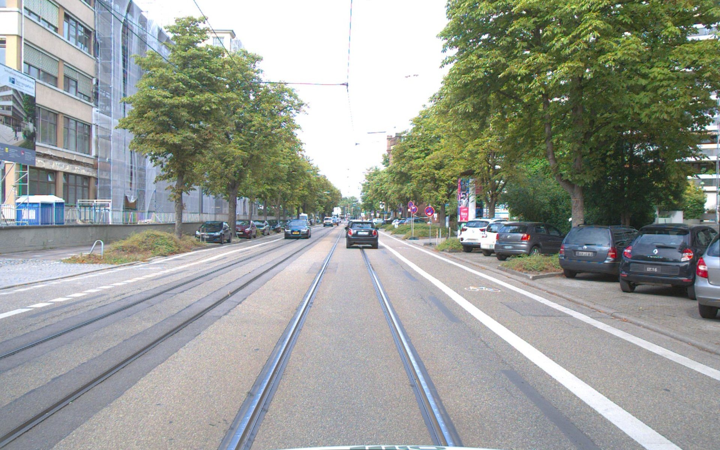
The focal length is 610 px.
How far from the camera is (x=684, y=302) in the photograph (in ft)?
39.9

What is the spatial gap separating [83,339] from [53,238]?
21.0 meters

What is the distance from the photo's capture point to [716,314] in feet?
33.0

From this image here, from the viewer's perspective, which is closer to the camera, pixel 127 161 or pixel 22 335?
pixel 22 335

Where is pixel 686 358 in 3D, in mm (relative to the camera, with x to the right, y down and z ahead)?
(3771, 1539, 7125)

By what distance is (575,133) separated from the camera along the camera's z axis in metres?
19.6

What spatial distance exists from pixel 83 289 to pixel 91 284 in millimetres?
1093

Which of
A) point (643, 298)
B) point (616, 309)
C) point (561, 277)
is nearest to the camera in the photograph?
point (616, 309)

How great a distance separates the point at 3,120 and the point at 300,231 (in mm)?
25644

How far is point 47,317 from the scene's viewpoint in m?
9.22

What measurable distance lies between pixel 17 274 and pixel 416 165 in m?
35.7

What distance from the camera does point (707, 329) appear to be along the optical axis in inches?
346

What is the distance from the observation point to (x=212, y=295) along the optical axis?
11.9m

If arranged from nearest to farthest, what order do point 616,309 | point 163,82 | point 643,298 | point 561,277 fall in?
point 616,309
point 643,298
point 561,277
point 163,82

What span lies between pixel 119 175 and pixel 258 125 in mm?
18857

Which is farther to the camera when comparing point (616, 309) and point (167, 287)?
point (167, 287)

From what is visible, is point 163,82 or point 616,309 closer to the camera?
point 616,309

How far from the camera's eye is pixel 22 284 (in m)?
14.6

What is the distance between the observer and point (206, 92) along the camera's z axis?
31.2 metres

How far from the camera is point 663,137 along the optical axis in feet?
68.4

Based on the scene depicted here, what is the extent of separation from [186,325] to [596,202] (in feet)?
77.1

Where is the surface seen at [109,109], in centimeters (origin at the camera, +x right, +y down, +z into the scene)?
(-2185, -908, 5153)

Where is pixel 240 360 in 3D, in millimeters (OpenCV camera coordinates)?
(-1350, 1424, 6494)
